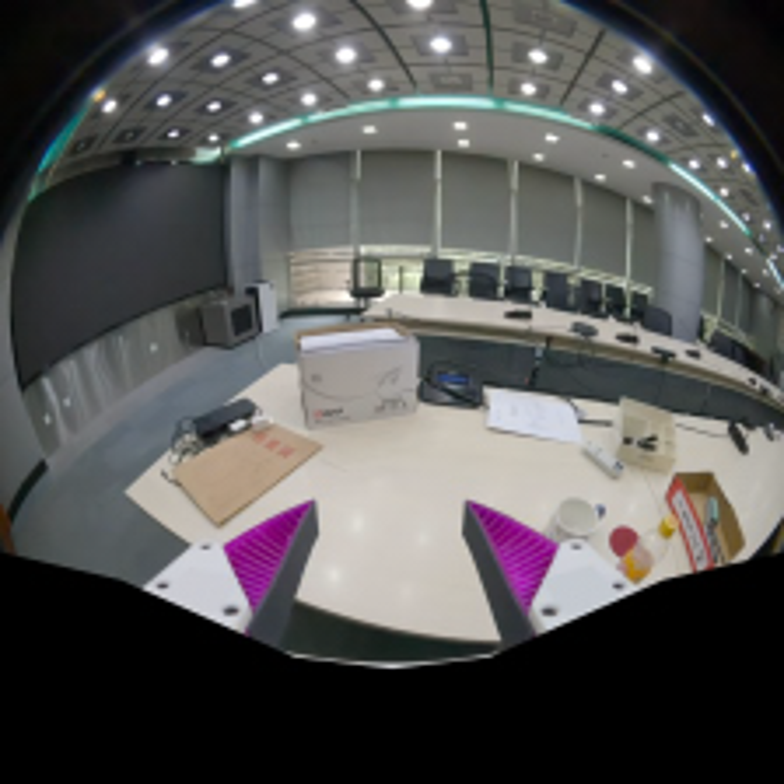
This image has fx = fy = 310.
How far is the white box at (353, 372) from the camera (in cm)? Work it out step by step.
Actual size ≈ 30.7 cm
Opposite edges: (302, 379), (416, 364)
Size in the image = √((416 − 302)² + (379 − 364)²) = 115 px
Distance from the camera = focal length × actual size ÷ size in the image = 310 × 30.7 ÷ 115 = 82.8 cm
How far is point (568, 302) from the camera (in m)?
4.38
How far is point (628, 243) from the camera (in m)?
4.08
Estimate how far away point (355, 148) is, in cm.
389.8
